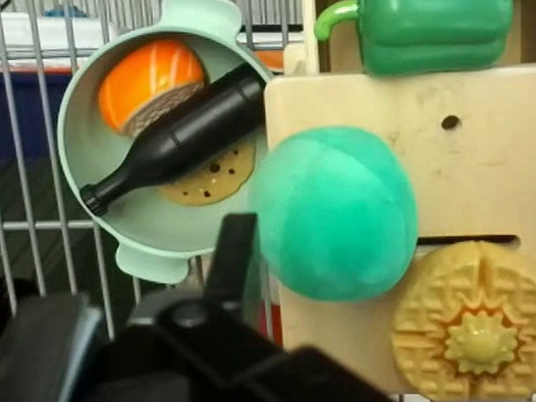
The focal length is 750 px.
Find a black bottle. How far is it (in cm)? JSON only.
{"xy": [216, 116], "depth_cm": 36.9}
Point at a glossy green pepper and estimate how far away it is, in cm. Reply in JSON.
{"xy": [429, 11], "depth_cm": 27.0}
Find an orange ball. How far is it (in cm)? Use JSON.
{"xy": [153, 81], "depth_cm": 37.1}
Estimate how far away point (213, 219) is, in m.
0.405
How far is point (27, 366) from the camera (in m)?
0.101
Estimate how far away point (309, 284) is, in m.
0.264
